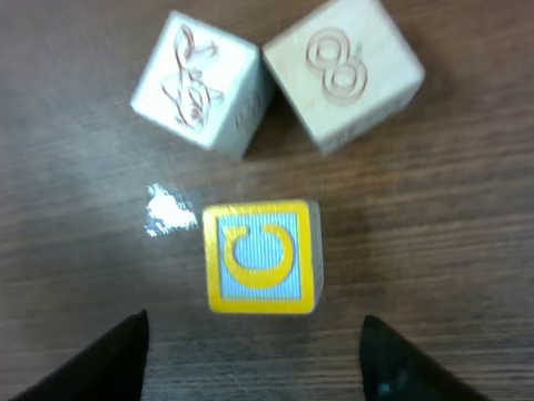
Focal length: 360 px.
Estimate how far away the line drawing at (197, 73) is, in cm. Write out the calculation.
Actual size ≈ 2.4 cm
Opposite edges: (182, 124), (207, 42)
Apparent size = √((207 − 182)² + (124 − 42)²) = 86 px
Depth = focal length × actual size / apparent size = 360 × 2.4 / 86 = 10.0 cm
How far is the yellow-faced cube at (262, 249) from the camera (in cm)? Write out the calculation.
Actual size ≈ 2.9 cm
Opposite edges: (260, 203), (266, 313)
Apparent size = √((266 − 260)² + (313 − 203)²) = 110 px
Depth = focal length × actual size / apparent size = 360 × 2.9 / 110 = 9.5 cm
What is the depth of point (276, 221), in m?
0.09
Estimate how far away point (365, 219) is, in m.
0.12
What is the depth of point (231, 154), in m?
0.12
